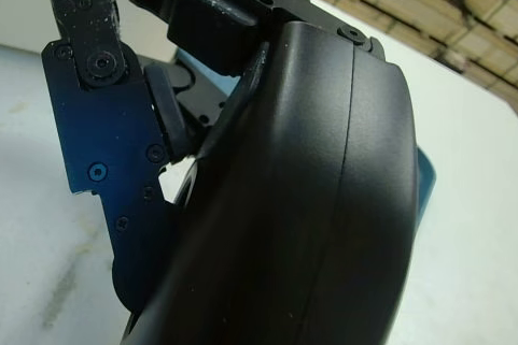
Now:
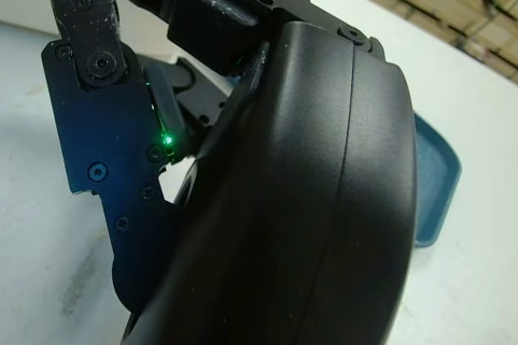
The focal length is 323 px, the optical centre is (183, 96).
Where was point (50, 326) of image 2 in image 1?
[30, 340]
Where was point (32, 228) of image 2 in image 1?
[14, 244]
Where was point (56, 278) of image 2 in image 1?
[37, 293]
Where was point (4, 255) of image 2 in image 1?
out of view
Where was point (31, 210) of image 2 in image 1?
[13, 226]
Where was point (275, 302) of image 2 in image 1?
on the gripper
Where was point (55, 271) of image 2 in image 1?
[36, 286]
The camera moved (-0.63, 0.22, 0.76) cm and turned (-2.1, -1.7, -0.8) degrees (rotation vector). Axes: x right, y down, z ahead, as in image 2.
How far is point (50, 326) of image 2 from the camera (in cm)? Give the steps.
In image 1: (30, 340)
Lens distortion: small
Without the rotation = (30, 340) rotated by (2.1, 1.7, 0.8) degrees = (42, 317)
Disparity in y = 317 - 326 = -9 px, too small to triangulate
Depth ≈ 11.7 cm
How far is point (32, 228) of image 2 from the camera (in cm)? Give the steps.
In image 1: (14, 244)
Lens distortion: small
Without the rotation = (14, 244) rotated by (2.1, 1.7, 0.8) degrees = (27, 226)
Disparity in x = 27 - 32 = -5 px, too small to triangulate
Depth ≈ 13.7 cm
